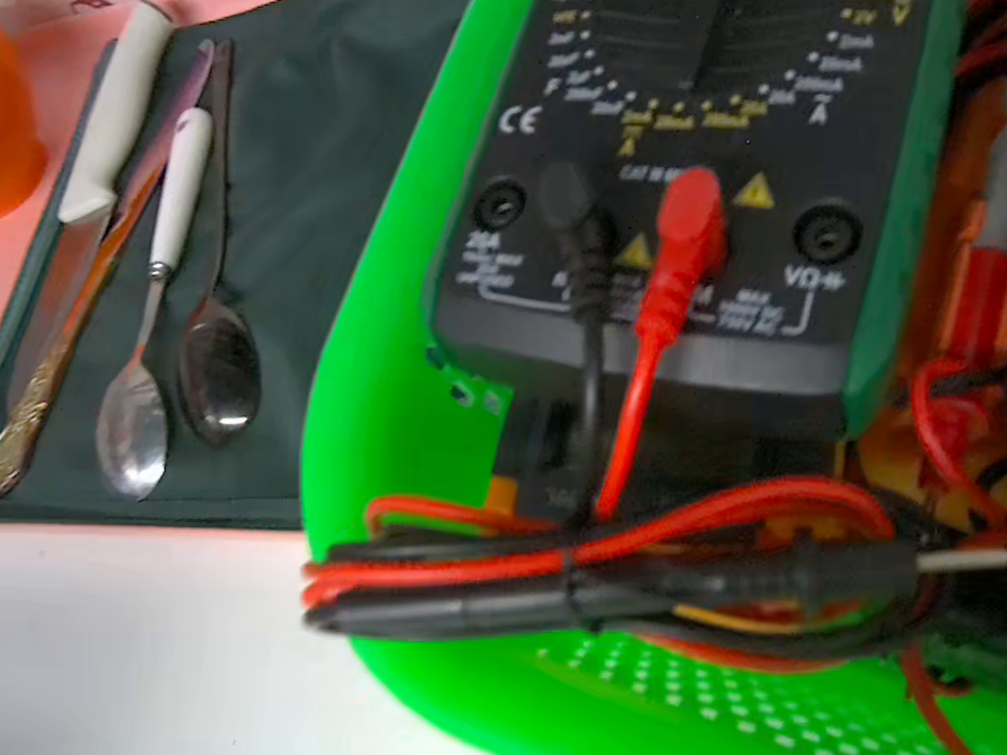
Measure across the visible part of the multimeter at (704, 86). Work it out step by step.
Physical span ≈ 7.6 cm
Edges: (514, 45), (942, 138)
Apparent span = sqrt((942 - 514)^2 + (138 - 45)^2) = 438 px
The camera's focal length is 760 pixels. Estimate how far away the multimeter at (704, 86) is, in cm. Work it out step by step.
Depth = focal length * physical span / apparent span = 760 * 7.6 / 438 = 13.2 cm
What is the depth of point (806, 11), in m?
0.12
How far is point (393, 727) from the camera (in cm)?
24.7
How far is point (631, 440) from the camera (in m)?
0.11
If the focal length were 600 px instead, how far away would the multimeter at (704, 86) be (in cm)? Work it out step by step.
Depth = focal length * physical span / apparent span = 600 * 7.6 / 438 = 10.4 cm
